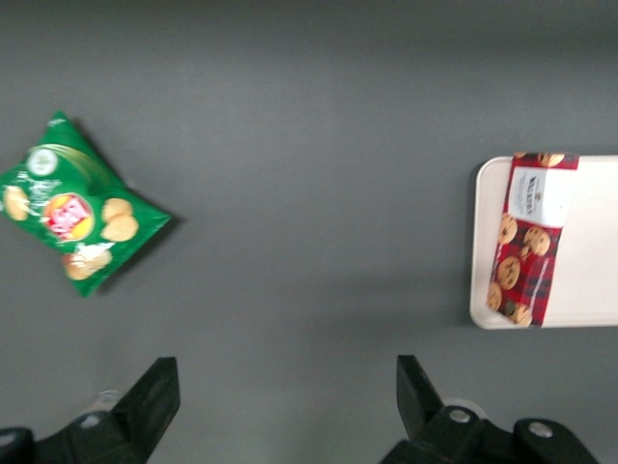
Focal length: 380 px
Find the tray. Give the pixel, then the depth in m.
(589, 291), 0.581 meters
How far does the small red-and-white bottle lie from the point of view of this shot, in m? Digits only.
small red-and-white bottle not visible
